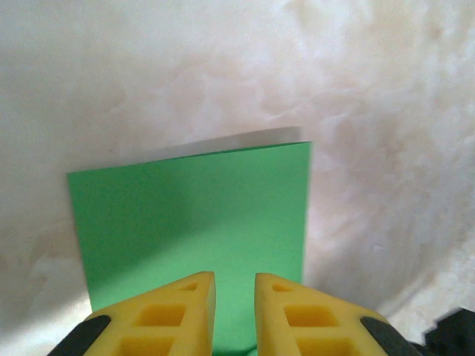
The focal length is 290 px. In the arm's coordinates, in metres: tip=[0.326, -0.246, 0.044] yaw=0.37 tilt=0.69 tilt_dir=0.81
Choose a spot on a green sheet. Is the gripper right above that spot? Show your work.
Green sheet: pixel (160, 222)
Going straight down, the gripper lands at: (194, 258)
Error right in the image ≈ -0.013 m
Error up in the image ≈ 0.017 m
Image right, in the arm's axes = (cos(yaw), sin(yaw)) = (cos(0.37), sin(0.37)) = (0.932, 0.362)
Image up, in the arm's axes = (-sin(yaw), cos(yaw)) = (-0.362, 0.932)
Move = error right × image right + error up × image up = -0.013 × (0.932, 0.362) + 0.017 × (-0.362, 0.932) = (-0.018, 0.011) m
Goal = tip + move = (0.326, -0.246) + (-0.018, 0.011) = (0.308, -0.235) m
Distance to move = √((-0.018)² + 0.011²) = 0.021 m
Lined up (within 0.02 m)? 0.021 ≥ 0.02, so no
